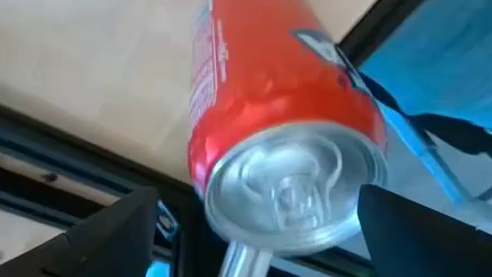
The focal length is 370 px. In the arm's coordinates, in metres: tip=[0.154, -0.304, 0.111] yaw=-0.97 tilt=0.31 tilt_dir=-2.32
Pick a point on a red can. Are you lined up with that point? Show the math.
Red can: pixel (282, 103)
Spot straight below the gripper: (257, 185)
Error right in the picture ≈ 0.007 m
Error up in the picture ≈ 0.028 m
Picture right, in the arm's axes = (cos(yaw), sin(yaw)) = (cos(-0.97), sin(-0.97)) = (0.565, -0.825)
Picture up, in the arm's axes = (-sin(yaw), cos(yaw)) = (0.825, 0.565)
Move = error right × picture right + error up × picture up = 0.007 × (0.565, -0.825) + 0.028 × (0.825, 0.565) = (0.027, 0.010) m
New position = tip + move = (0.154, -0.304) + (0.027, 0.010) = (0.181, -0.294) m
Distance to move = √(0.027² + 0.010²) = 0.029 m
Lined up (within 0.02 m)? 0.029 ≥ 0.02, so no
